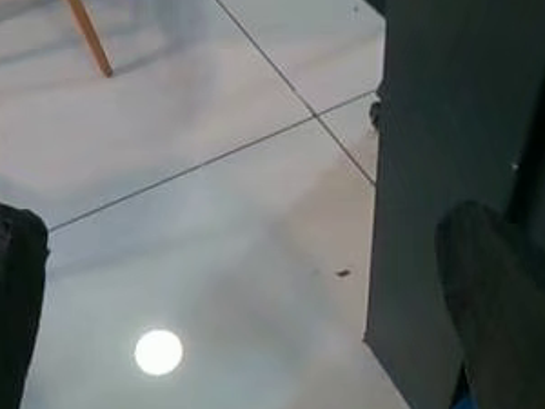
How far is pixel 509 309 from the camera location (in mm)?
91

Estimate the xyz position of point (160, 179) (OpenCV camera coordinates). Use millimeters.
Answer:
(-173, -39, 1124)

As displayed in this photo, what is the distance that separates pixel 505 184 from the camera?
50.3cm

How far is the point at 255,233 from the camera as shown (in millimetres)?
1054

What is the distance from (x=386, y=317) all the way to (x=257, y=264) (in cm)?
24.0

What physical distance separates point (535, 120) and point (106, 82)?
94.4 cm

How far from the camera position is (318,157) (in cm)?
113.5

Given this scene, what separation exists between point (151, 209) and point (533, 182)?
2.260ft

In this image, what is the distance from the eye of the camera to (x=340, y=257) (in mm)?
1020

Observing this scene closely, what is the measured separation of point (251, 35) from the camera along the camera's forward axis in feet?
4.342

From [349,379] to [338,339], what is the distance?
53 mm

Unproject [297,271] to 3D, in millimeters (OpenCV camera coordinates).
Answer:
(30, 89, 1010)

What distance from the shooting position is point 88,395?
0.912 metres

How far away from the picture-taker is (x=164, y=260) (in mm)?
1031

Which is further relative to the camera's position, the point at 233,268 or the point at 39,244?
the point at 233,268

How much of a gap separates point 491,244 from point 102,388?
2.893 feet

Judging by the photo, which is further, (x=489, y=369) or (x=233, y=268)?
(x=233, y=268)

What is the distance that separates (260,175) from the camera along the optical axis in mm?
1120

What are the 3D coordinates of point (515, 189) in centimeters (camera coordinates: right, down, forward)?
(15.3, -1.0, 49.9)

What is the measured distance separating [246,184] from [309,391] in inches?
13.15
